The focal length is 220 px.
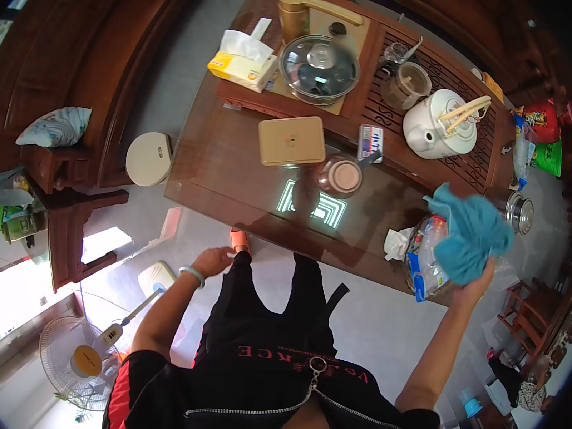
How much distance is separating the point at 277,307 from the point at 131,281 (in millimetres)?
1138

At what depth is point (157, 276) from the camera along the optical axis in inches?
48.17

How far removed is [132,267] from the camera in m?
1.306

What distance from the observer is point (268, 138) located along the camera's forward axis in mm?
415

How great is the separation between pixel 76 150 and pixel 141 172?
45.6 centimetres

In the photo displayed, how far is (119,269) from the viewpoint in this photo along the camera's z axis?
1.373 metres

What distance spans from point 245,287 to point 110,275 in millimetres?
1538

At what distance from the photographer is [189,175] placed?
629 mm

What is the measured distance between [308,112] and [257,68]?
157 mm

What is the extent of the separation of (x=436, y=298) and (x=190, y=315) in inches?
55.60

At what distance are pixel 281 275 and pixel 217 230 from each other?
1.484ft

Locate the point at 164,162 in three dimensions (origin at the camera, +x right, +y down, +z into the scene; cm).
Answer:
(-49.4, -21.6, 78.5)

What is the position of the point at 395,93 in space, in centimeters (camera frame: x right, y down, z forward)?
(25.2, -27.3, 39.6)

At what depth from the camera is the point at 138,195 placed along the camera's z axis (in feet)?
3.800

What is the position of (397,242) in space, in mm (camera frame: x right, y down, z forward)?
(346, 84, 613)

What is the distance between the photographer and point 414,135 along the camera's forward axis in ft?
1.247

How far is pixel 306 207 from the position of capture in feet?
3.956

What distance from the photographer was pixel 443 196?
406 millimetres
